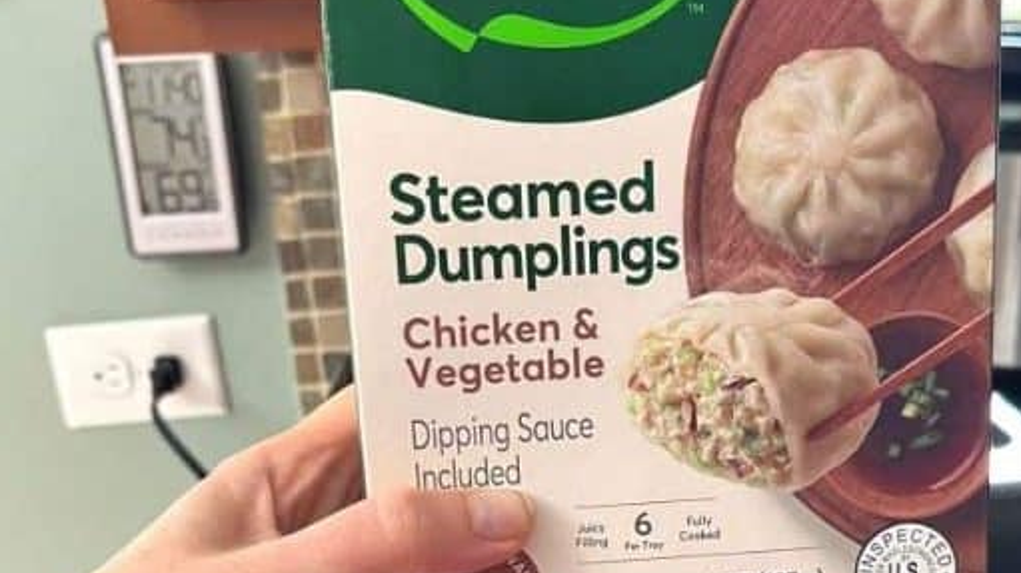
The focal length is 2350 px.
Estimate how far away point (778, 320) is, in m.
0.895
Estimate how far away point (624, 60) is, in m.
0.874
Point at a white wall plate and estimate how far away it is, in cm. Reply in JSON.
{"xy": [126, 364], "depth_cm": 158.0}
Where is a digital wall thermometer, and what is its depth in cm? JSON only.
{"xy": [172, 152], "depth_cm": 151.8}
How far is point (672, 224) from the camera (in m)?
0.888
